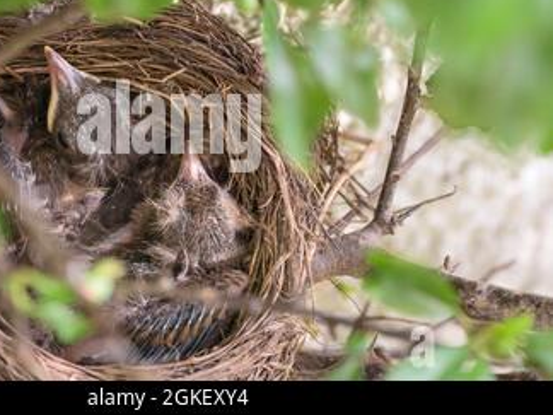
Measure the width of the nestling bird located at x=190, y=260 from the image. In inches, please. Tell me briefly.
About 1.9 in across.
